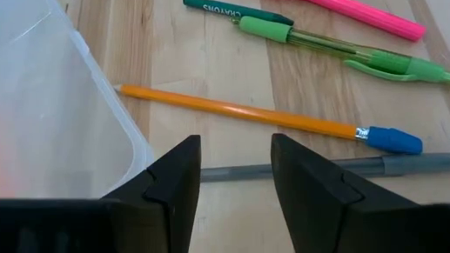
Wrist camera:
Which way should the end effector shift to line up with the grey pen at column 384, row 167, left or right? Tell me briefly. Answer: Right.
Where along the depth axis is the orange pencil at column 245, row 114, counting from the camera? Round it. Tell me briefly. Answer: Close to 7 inches.
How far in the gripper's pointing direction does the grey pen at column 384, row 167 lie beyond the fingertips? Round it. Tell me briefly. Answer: About 1 inch along the axis.
